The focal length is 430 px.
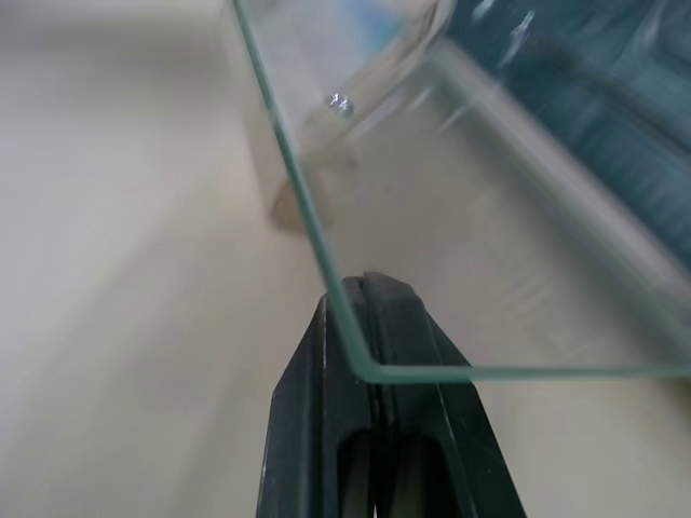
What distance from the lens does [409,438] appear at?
0.196ft

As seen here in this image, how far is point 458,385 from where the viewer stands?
0.213 feet

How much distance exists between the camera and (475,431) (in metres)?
0.060

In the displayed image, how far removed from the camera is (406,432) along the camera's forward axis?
2.34 inches

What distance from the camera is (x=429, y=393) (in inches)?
2.48

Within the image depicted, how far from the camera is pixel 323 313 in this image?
0.240 feet

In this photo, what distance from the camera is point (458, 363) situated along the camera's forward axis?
0.221 feet

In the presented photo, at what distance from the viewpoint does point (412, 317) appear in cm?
7.2

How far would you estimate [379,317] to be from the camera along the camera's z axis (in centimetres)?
7.1
